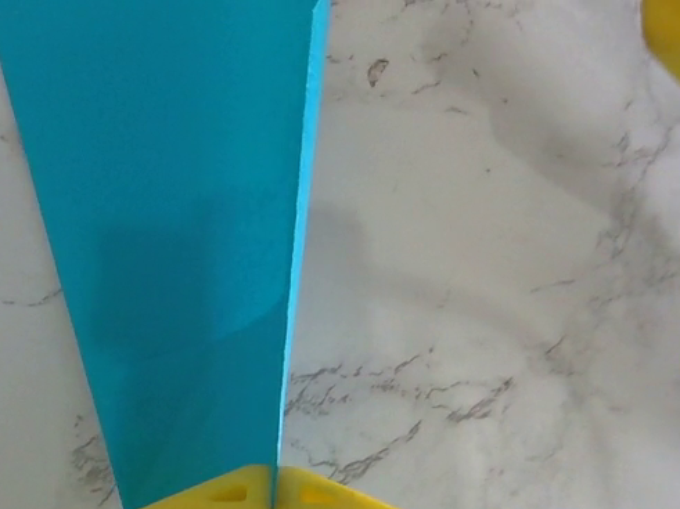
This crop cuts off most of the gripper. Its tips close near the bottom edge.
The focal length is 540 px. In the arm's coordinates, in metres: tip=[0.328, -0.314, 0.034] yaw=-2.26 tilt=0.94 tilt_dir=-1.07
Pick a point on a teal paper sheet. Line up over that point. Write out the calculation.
Teal paper sheet: at (165, 112)
Going straight down, the gripper lands at: (224, 499)
Gap right in the image ≈ -0.021 m
Gap up in the image ≈ 0.088 m
Image right, in the arm's axes = (cos(yaw), sin(yaw)) = (cos(-2.26), sin(-2.26)) = (-0.636, -0.772)
Image up, in the arm's axes = (-sin(yaw), cos(yaw)) = (0.772, -0.636)
Move = gap right × image right + gap up × image up = -0.021 × (-0.636, -0.772) + 0.088 × (0.772, -0.636) = (0.081, -0.040) m
Goal = tip + move = (0.328, -0.314) + (0.081, -0.040) = (0.409, -0.354) m
Distance to move = √(0.081² + (-0.040)²) = 0.090 m
Lined up before moving (within 0.02 m)? 0.090 ≥ 0.02, so no
